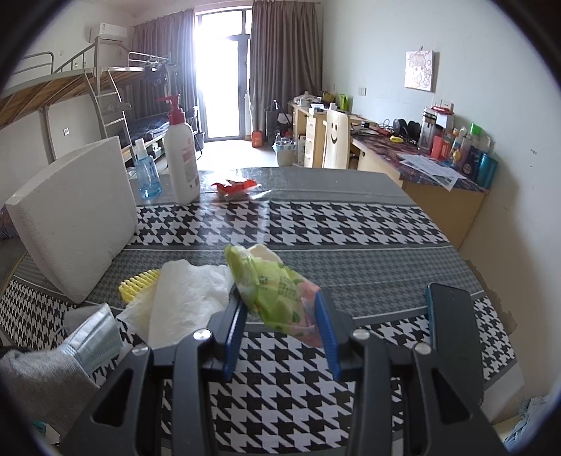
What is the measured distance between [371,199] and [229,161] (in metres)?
2.557

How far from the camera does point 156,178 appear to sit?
1.259ft

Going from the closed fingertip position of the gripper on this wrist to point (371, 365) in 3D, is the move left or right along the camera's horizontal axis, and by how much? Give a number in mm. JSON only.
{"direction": "right", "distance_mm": 29}

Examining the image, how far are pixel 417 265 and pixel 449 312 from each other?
9.0cm

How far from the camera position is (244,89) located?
2.999 m

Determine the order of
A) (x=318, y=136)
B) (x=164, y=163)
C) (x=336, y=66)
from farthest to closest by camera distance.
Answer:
(x=164, y=163)
(x=336, y=66)
(x=318, y=136)

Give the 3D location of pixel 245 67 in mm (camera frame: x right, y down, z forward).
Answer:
(-603, -2892, 2734)

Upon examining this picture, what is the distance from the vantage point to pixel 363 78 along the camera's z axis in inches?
62.18

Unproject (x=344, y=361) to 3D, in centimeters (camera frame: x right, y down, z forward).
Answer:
(2.4, 4.6, 6.8)

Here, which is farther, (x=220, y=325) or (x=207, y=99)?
(x=207, y=99)

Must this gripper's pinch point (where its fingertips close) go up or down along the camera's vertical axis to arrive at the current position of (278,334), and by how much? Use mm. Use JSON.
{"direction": "down", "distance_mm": 53}

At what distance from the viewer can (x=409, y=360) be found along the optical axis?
60 millimetres

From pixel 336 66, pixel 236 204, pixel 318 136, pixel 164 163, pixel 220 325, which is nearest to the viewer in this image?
pixel 220 325

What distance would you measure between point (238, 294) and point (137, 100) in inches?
171.87

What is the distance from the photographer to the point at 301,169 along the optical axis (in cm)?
49.5

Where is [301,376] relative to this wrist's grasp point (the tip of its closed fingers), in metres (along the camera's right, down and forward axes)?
(0.016, 0.080, 0.026)

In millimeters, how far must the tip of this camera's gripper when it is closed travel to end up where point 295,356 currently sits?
80

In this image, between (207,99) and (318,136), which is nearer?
(318,136)

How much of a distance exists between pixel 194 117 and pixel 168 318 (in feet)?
10.057

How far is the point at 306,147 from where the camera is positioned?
1965mm

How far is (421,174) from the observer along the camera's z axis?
553 mm

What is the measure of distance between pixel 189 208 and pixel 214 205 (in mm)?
45

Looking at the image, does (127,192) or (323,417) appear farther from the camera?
(127,192)

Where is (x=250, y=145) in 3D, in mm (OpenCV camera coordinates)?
(-492, -1506, 3220)

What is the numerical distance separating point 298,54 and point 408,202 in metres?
3.624

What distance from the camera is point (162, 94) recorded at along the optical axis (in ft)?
8.661

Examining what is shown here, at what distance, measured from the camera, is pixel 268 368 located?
160 mm
